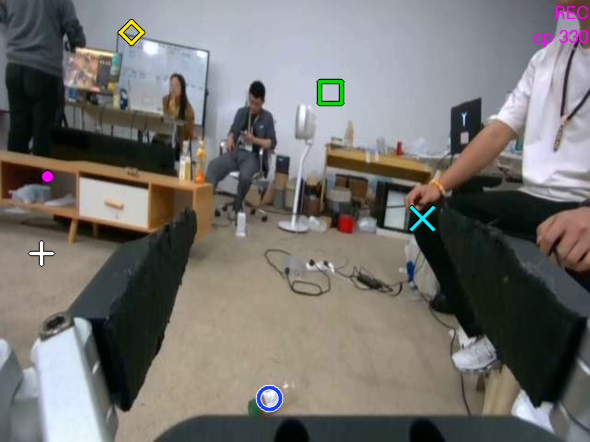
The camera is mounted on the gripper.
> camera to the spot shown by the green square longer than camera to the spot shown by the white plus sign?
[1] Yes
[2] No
1
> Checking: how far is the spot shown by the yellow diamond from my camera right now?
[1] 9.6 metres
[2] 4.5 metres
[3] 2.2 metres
2
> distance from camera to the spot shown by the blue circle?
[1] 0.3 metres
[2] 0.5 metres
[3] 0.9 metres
3
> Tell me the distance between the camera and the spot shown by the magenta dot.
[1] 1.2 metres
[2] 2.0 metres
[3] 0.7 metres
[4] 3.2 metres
2
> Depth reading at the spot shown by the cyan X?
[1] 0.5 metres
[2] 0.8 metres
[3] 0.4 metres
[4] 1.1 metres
4
